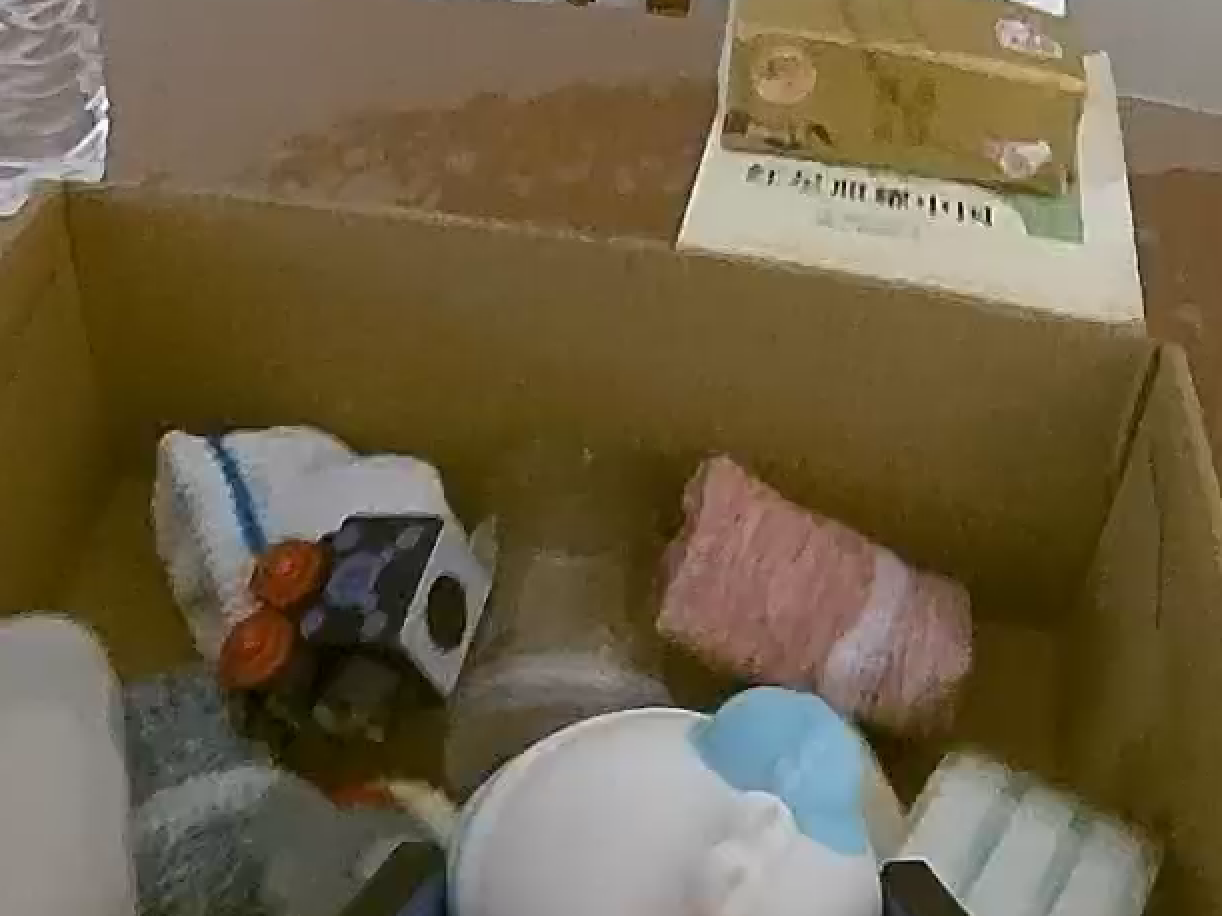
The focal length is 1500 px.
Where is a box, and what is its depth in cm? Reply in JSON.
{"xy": [899, 77], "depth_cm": 51.0}
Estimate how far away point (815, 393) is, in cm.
36.6
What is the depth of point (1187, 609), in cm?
30.5
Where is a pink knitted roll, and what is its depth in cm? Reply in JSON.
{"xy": [777, 591], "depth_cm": 34.4}
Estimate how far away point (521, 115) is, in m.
0.589
